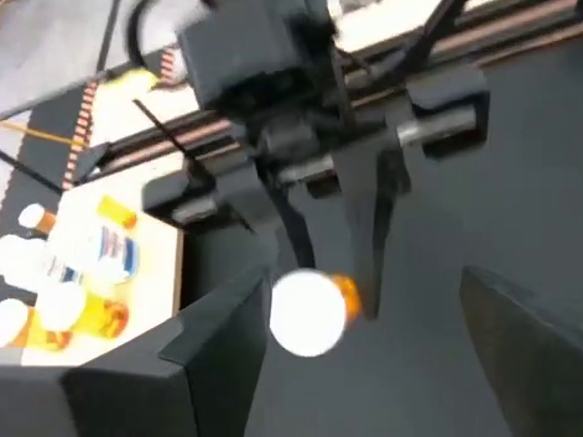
Query: Based on this wrist cam shot, is the white cap near x=308, y=305 left of where the TCP is now?
Result: yes
